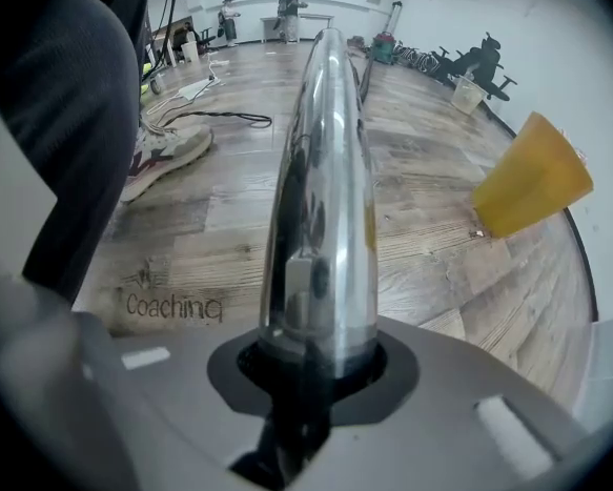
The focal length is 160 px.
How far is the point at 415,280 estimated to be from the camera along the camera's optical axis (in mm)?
224

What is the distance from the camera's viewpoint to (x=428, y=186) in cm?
30.3

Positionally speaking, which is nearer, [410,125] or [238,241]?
[238,241]

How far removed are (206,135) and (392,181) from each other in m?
0.444

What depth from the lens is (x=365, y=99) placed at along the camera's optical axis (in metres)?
0.479

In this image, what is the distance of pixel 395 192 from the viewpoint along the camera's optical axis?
0.289m

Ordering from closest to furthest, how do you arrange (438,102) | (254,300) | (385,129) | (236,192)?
(254,300) < (236,192) < (385,129) < (438,102)

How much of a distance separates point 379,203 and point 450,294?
21.3 centimetres

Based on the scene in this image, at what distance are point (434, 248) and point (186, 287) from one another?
0.419 meters

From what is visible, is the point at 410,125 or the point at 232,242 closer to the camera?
the point at 232,242

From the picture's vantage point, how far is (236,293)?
0.208 metres

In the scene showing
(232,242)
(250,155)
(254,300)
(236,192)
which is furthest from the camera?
(250,155)

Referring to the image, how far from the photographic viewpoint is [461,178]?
0.328 meters

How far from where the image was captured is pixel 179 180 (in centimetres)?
28.5

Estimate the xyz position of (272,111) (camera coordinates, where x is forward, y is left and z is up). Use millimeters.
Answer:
(397, 111, 410)

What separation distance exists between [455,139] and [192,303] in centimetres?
97.6

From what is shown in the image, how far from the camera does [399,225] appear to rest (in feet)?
0.855

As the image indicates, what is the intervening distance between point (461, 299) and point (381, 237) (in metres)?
0.193

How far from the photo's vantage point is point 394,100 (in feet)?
1.693

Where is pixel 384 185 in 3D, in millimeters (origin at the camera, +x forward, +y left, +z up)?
(295, -161, 123)

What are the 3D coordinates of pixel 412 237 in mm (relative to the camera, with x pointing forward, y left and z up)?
(253, -191, 13)

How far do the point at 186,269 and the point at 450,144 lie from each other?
33.73 inches
